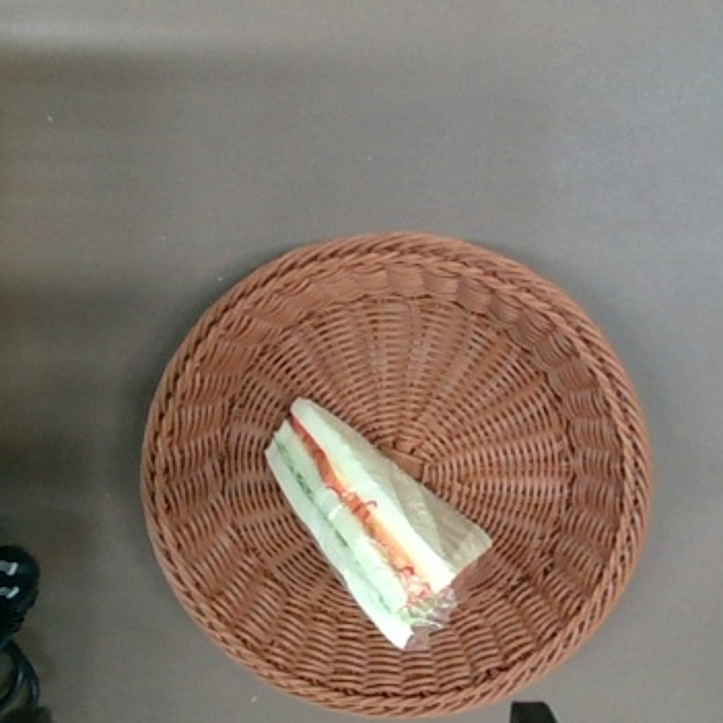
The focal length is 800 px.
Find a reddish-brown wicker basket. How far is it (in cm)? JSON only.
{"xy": [456, 357], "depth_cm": 48.0}
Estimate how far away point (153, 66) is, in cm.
46.8
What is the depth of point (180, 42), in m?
0.465
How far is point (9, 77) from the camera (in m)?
0.471
